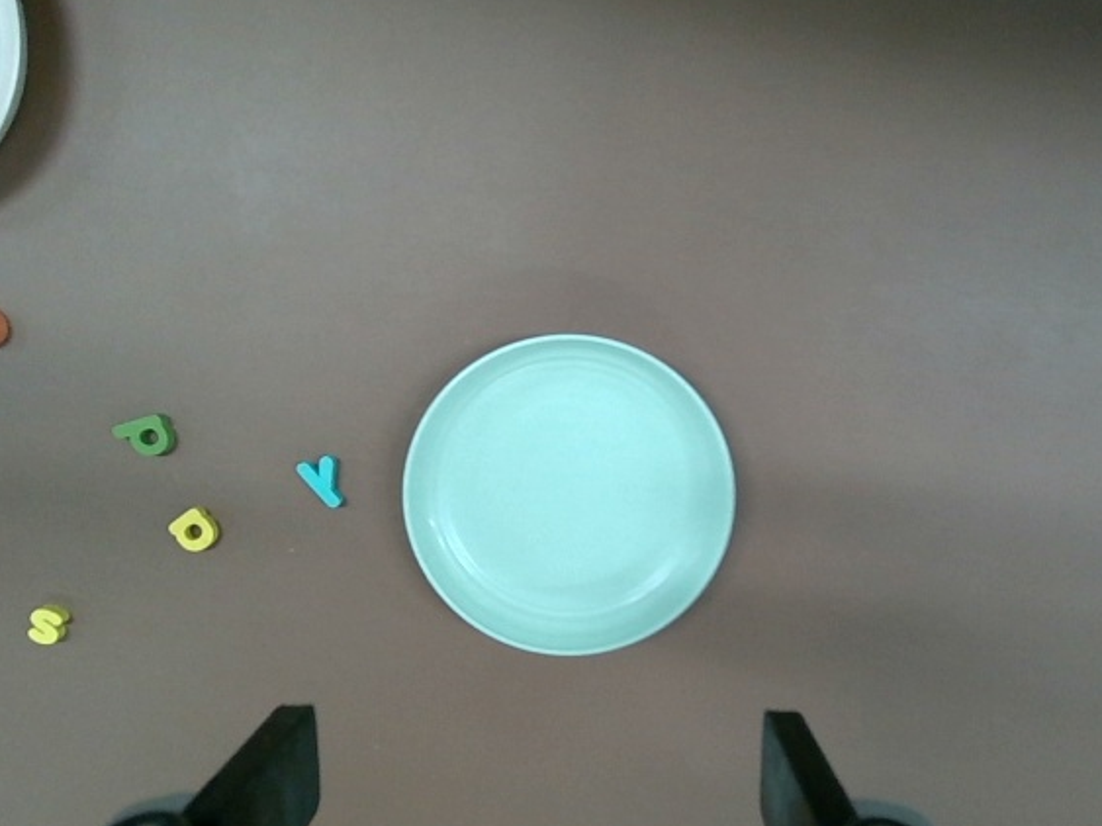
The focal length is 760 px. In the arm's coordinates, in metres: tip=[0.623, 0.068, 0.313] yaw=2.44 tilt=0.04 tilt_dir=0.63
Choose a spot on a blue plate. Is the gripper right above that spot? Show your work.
Blue plate: at (572, 476)
Going straight down, the gripper lands at: (578, 470)
Error right in the picture ~ -0.004 m
Error up in the picture ~ -0.005 m
Picture right, in the arm's axes = (cos(yaw), sin(yaw)) = (cos(2.44), sin(2.44)) = (-0.764, 0.645)
Picture up, in the arm's axes = (-sin(yaw), cos(yaw)) = (-0.645, -0.764)
Move = error right * picture right + error up * picture up = -0.004 * (-0.764, 0.645) + (-0.005) * (-0.645, -0.764) = (0.006, 0.001) m
New position = tip + move = (0.623, 0.068) + (0.006, 0.001) = (0.629, 0.069) m
Distance to move = sqrt(0.006**2 + 0.001**2) = 0.006 m
Lined up (within 0.02 m)? 0.006 < 0.02, so yes
